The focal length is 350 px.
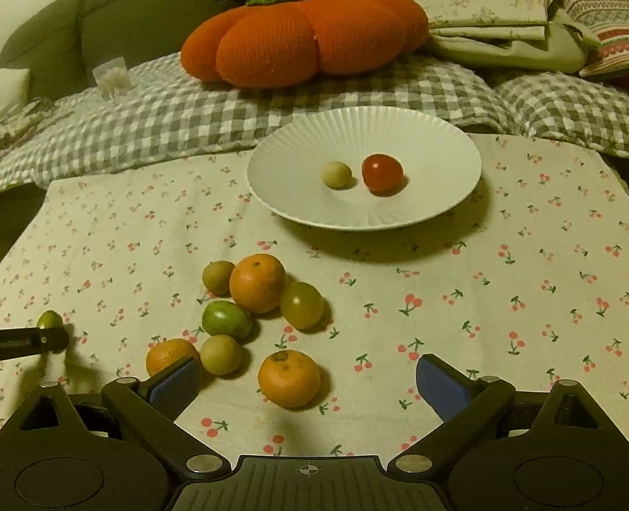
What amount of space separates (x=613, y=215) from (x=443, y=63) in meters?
0.358

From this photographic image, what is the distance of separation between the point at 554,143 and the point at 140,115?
0.561 m

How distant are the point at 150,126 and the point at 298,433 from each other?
45.3cm

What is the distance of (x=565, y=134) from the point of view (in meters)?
0.338

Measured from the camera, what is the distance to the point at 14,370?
9.64 inches

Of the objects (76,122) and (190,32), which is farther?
(190,32)

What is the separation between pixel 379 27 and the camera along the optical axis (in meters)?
0.363

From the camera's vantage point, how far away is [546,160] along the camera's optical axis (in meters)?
0.324

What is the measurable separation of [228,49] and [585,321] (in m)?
0.458

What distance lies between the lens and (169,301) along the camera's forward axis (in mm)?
276

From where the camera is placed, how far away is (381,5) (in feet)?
1.209

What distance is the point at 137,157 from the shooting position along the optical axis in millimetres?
454

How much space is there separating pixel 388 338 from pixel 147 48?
104.9 cm

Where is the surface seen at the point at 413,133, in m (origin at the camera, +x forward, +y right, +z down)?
(0.357, 0.106, -0.132)

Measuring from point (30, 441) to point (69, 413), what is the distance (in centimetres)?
1.4

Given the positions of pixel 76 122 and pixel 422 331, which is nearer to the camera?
pixel 422 331

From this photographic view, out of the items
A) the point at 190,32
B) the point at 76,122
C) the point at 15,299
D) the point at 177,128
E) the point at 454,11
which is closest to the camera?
the point at 15,299

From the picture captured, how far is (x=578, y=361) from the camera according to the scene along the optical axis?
0.599 ft

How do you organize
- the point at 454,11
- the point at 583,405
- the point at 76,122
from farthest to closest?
the point at 76,122 → the point at 454,11 → the point at 583,405

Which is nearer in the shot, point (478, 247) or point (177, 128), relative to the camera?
point (478, 247)

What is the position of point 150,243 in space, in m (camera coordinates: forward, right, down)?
(0.336, -0.166, -0.014)

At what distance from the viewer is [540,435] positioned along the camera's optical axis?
0.056 metres

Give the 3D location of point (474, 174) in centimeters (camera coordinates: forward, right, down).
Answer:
(27.7, 13.6, -7.0)
